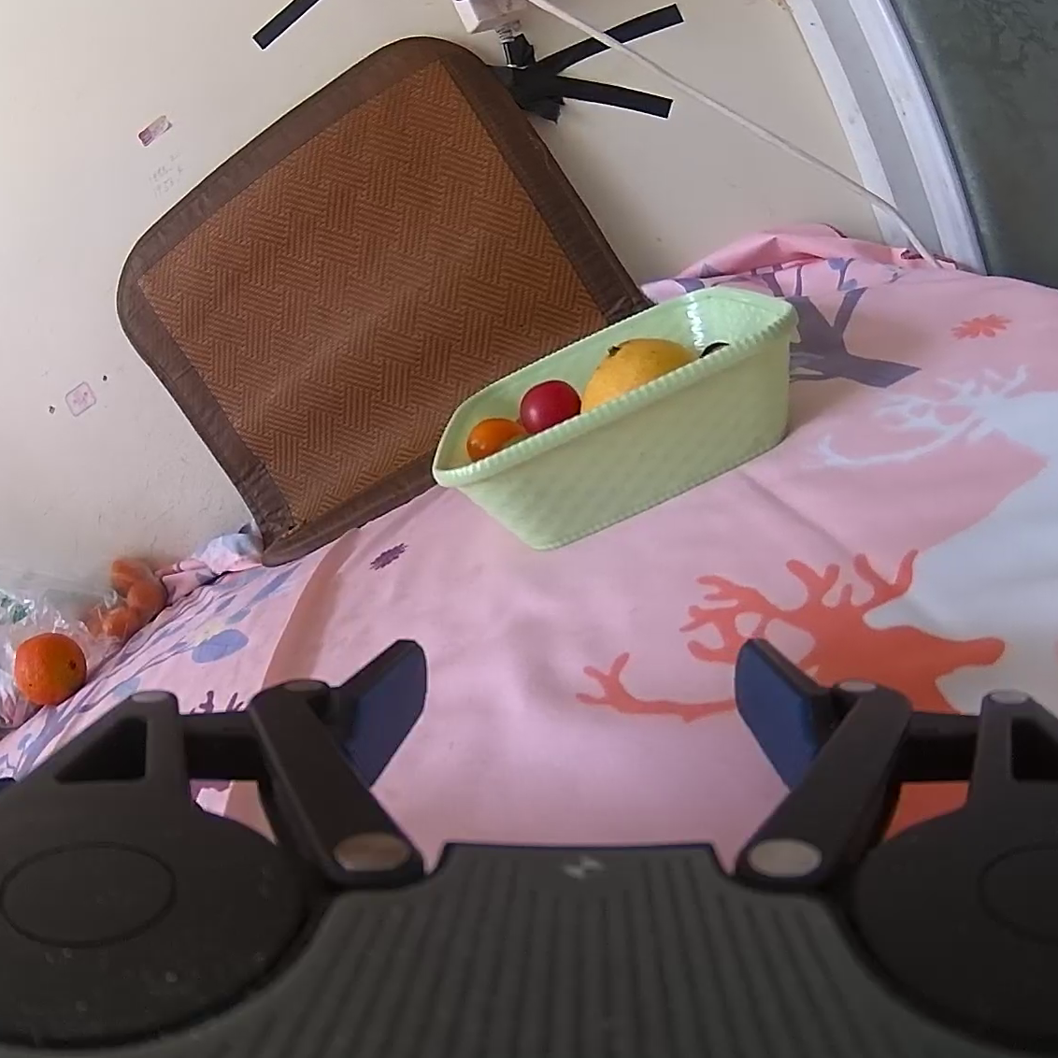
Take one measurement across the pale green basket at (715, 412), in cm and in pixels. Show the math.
Actual span ≈ 14.6 cm
Opposite edges: (465, 493), (789, 343)
Span in pixels = √((789 − 465)² + (493 − 343)²) = 357 px
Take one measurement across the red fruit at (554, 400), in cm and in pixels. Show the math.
Actual span ≈ 2.9 cm
Opposite edges: (519, 417), (576, 390)
Span in pixels = √((576 − 519)² + (417 − 390)²) = 63 px
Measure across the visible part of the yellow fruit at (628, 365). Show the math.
Actual span ≈ 4.4 cm
Opposite edges: (586, 385), (677, 342)
Span in pixels = √((677 − 586)² + (385 − 342)²) = 101 px
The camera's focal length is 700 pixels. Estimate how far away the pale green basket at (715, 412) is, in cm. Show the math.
Distance from the camera = focal length × actual span / span in pixels = 700 × 14.6 / 357 = 28.6 cm
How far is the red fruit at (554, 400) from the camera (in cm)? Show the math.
Distance from the camera = focal length × actual span / span in pixels = 700 × 2.9 / 63 = 32.2 cm
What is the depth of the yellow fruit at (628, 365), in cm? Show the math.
Distance from the camera = focal length × actual span / span in pixels = 700 × 4.4 / 101 = 30.5 cm
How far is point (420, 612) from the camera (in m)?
0.307
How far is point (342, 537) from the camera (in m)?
0.470
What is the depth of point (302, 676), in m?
0.302
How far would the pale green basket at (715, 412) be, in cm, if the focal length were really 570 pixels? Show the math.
Distance from the camera = focal length × actual span / span in pixels = 570 × 14.6 / 357 = 23.3 cm
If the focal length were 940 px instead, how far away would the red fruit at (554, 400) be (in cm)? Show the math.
Distance from the camera = focal length × actual span / span in pixels = 940 × 2.9 / 63 = 43.3 cm
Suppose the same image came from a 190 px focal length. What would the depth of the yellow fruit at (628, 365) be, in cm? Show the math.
Distance from the camera = focal length × actual span / span in pixels = 190 × 4.4 / 101 = 8.3 cm
